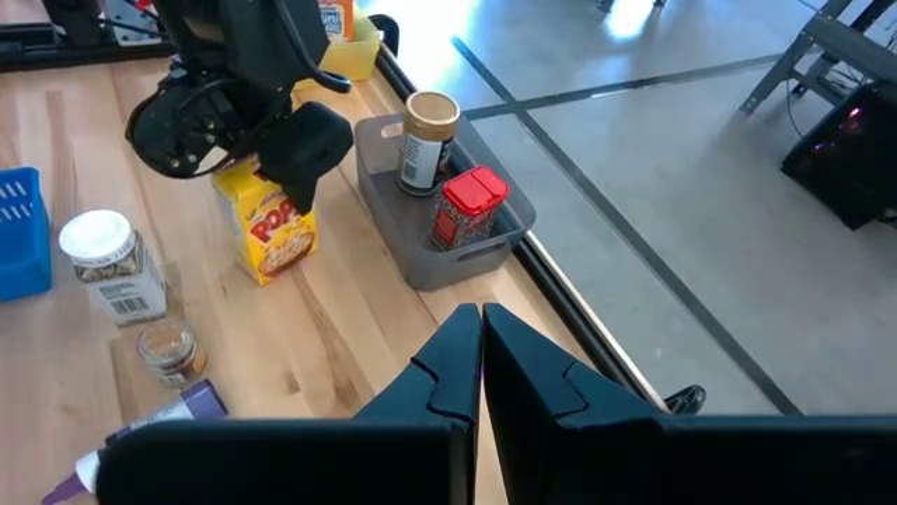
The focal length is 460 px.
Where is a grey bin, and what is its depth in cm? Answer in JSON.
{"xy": [435, 267], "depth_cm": 44.4}
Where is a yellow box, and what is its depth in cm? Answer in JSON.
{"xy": [275, 233], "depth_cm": 40.8}
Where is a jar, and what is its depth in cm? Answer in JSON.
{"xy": [170, 351], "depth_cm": 34.4}
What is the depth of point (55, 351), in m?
0.378
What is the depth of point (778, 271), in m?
1.909
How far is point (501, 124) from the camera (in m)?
2.136
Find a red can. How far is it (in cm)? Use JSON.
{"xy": [474, 191], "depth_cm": 46.6}
